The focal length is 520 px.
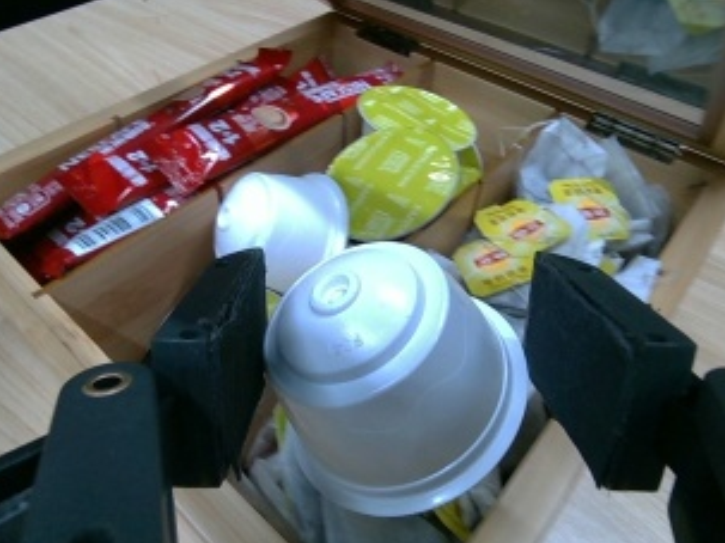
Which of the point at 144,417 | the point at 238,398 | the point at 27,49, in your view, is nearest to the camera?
the point at 144,417

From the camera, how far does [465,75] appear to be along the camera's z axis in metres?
0.256

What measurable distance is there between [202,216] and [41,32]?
365 millimetres

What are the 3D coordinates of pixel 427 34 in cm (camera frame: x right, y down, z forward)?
(3.2, -11.7, 25.7)

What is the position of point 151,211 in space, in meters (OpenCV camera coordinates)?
(-0.075, -0.021, 0.183)

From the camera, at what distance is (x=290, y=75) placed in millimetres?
277

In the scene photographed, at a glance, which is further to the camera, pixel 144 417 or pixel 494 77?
pixel 494 77

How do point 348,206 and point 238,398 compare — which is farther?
point 348,206

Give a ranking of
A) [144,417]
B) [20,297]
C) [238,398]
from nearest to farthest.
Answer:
[144,417] < [238,398] < [20,297]

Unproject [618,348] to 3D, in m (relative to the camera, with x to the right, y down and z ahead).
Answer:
(0.034, 0.010, 0.070)

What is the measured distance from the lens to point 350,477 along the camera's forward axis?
0.090 meters

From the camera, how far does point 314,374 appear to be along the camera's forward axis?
7.9 cm

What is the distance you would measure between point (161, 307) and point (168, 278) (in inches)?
0.48

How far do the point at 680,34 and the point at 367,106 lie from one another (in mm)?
126

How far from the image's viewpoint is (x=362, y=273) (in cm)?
8.7

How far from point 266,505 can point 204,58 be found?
371 mm

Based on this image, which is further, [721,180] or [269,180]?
[721,180]

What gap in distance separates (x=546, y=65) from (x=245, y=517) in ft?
0.705

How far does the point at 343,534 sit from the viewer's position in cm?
11.6

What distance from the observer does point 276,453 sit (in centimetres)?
13.5

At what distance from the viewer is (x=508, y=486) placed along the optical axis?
12.3 centimetres

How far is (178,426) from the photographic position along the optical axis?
0.064m

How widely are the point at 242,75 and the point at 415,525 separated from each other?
0.200 meters
